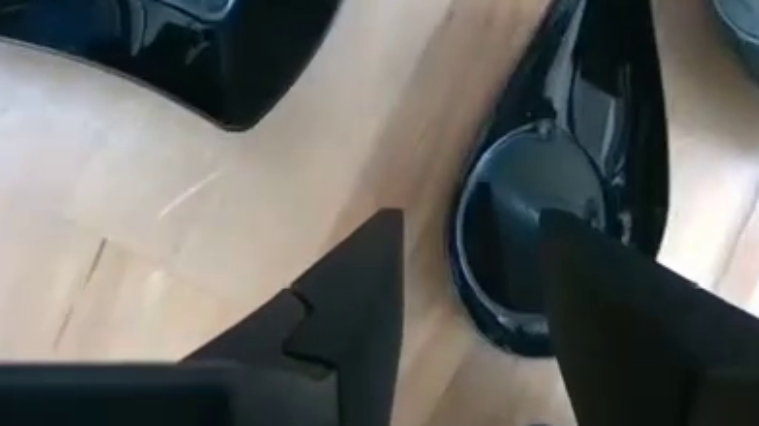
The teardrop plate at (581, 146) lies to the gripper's right.
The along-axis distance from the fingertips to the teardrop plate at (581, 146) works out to 26mm.
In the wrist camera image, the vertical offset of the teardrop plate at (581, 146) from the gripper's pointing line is 8mm up.
